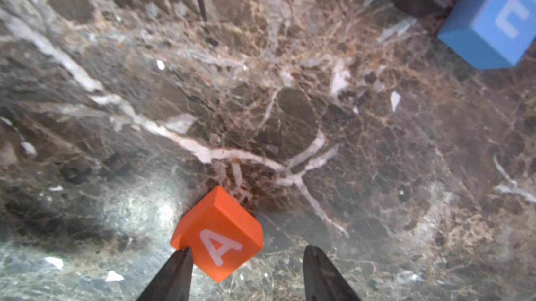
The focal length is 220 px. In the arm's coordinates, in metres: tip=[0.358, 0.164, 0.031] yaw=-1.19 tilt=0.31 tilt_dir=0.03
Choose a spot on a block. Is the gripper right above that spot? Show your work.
Block: pixel (217, 233)
Spot straight below the gripper: (245, 257)
Offset right in the image ≈ -0.011 m
Offset up in the image ≈ 0.012 m
Image right, in the arm's axes = (cos(yaw), sin(yaw)) = (cos(-1.19), sin(-1.19)) = (0.372, -0.928)
Image up, in the arm's axes = (-sin(yaw), cos(yaw)) = (0.928, 0.372)
Move = offset right × image right + offset up × image up = -0.011 × (0.372, -0.928) + 0.012 × (0.928, 0.372) = (0.007, 0.015) m
New position = tip + move = (0.358, 0.164) + (0.007, 0.015) = (0.365, 0.179) m
Distance to move = √(0.007² + 0.015²) = 0.017 m
Lined up (within 0.02 m)? 0.017 < 0.02, so yes
